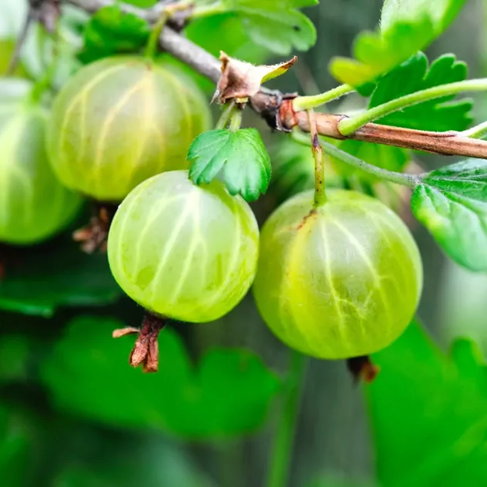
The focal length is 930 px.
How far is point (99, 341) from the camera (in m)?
0.140
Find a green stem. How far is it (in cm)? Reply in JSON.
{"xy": [415, 99], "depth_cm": 8.8}
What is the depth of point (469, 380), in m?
0.127
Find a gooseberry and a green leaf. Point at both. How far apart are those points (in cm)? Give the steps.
Gooseberry: at (337, 275), depth ≈ 9.3 cm
Green leaf: at (161, 393), depth ≈ 14.6 cm
Offset across the image ≈ 2.9 cm
Depth offset = 14.6 - 9.3 = 5.3 cm
Straight-line distance = sqrt(offset across the image^2 + depth offset^2) = sqrt(2.9^2 + 5.3^2) = 6.0 cm
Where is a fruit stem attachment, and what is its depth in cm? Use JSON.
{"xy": [318, 162], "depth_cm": 9.1}
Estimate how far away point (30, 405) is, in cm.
15.7
